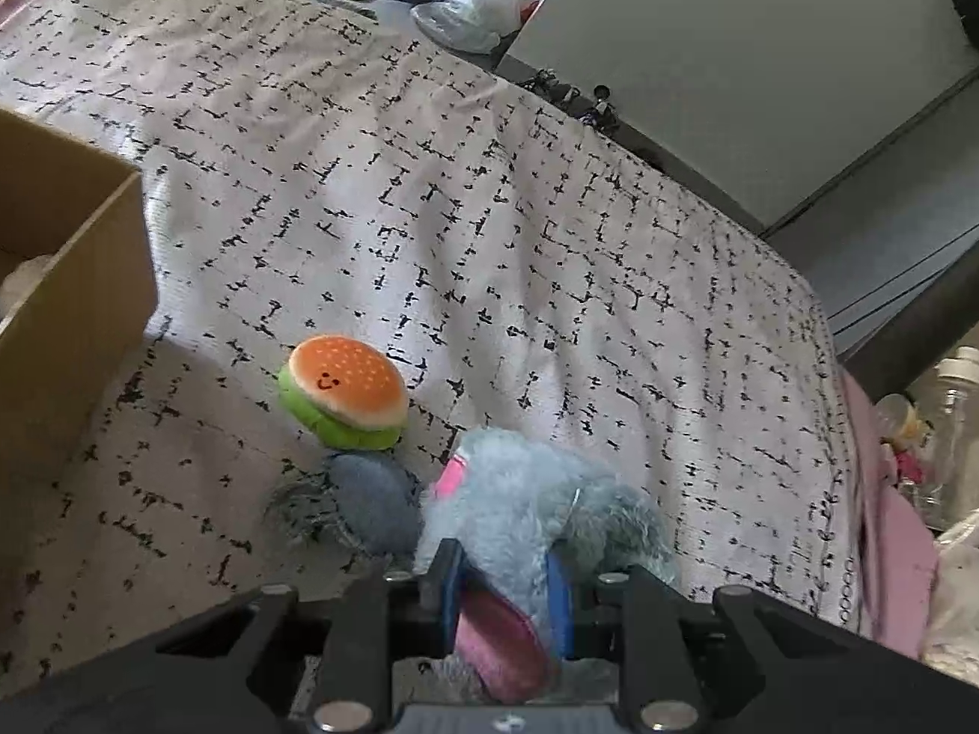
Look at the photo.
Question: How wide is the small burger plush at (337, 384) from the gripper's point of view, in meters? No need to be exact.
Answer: About 0.06 m.

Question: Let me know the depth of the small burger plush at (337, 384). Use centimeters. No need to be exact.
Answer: About 23 cm.

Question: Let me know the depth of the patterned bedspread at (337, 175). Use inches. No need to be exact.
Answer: It's 12 in away.

